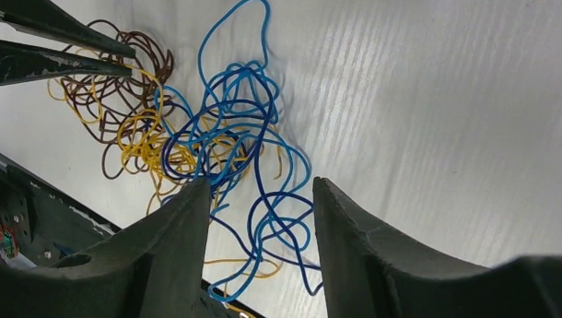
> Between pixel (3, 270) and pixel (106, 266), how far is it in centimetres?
3.4 cm
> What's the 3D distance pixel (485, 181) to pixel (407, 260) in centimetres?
13.5 cm
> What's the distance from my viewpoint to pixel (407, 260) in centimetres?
7.5 cm
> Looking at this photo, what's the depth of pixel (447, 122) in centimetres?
18.9 cm
